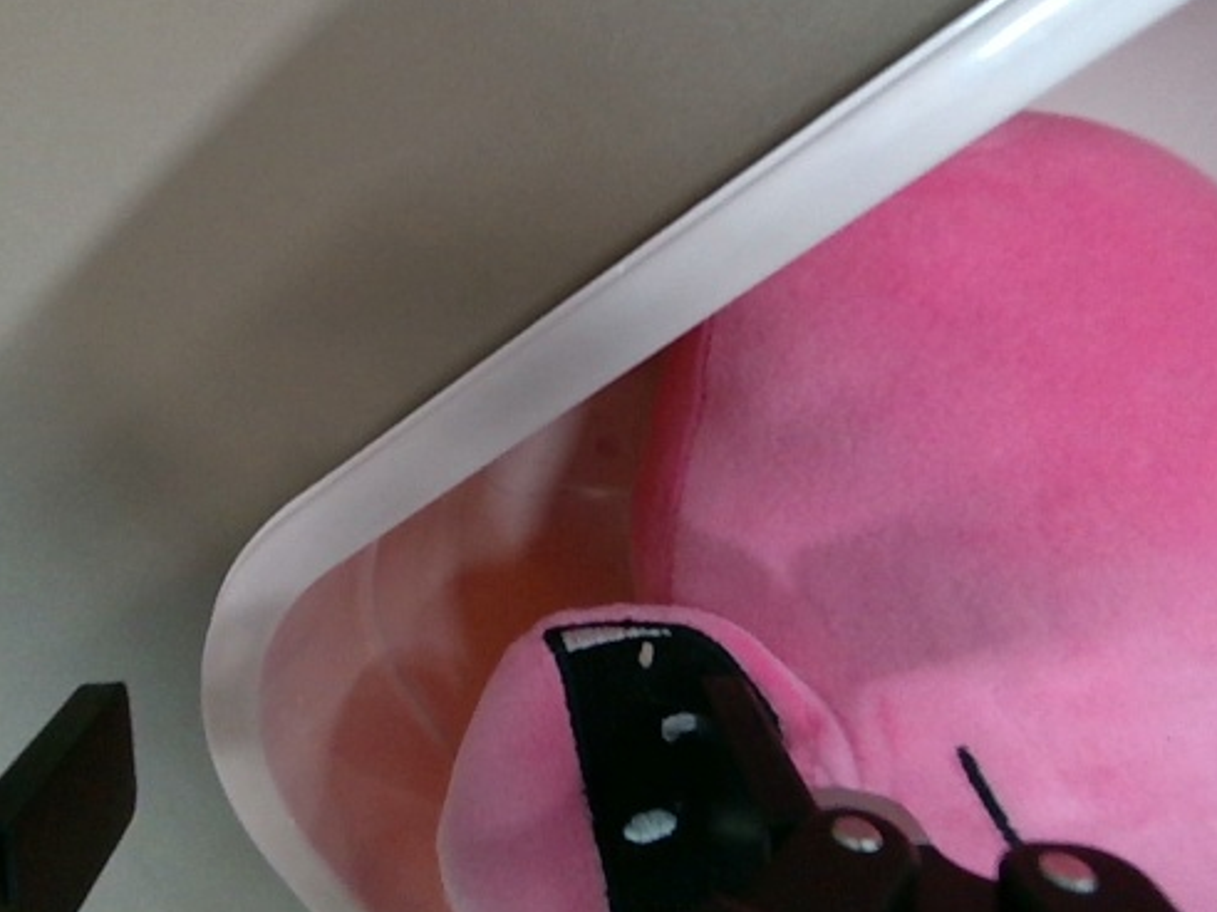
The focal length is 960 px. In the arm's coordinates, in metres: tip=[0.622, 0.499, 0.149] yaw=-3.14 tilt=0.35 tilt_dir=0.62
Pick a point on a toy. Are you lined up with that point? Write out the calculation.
Toy: pixel (955, 482)
Where the gripper would land: (561, 422)
Gap right in the picture ≈ 0.090 m
Gap up in the picture ≈ 0.026 m (as if seen from straight overhead; perspective puts the point's pixel below the landing spot)
Picture right, in the arm's axes = (cos(yaw), sin(yaw)) = (cos(-3.14), sin(-3.14)) = (-1.000, -0.002)
Picture up, in the arm's axes = (-sin(yaw), cos(yaw)) = (0.002, -1.000)
Move = gap right · picture right + gap up · picture up = 0.090 · (-1.000, -0.002) + 0.026 · (0.002, -1.000) = (-0.090, -0.026) m
New position = tip + move = (0.622, 0.499) + (-0.090, -0.026) = (0.532, 0.473) m
Length of the move = √((-0.090)² + (-0.026)²) = 0.094 m
Lined up (within 0.02 m)? 0.094 ≥ 0.02, so no
